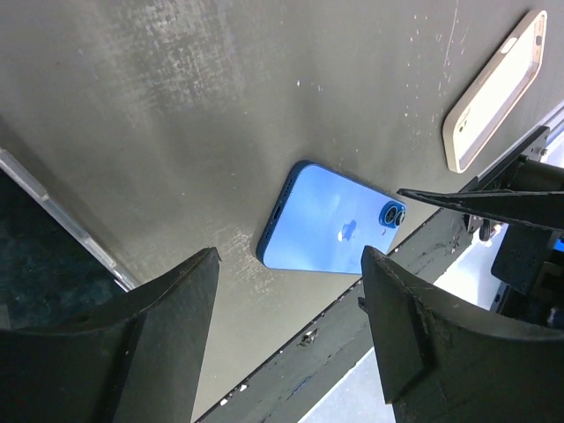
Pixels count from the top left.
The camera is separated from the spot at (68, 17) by 11.0 centimetres.
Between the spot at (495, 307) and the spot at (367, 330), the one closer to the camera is the spot at (495, 307).
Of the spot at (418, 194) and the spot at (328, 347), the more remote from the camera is the spot at (328, 347).
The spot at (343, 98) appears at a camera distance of 20.5 centimetres.
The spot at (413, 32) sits 22.2 centimetres from the camera.
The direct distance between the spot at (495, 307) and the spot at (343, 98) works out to 17.6 centimetres.
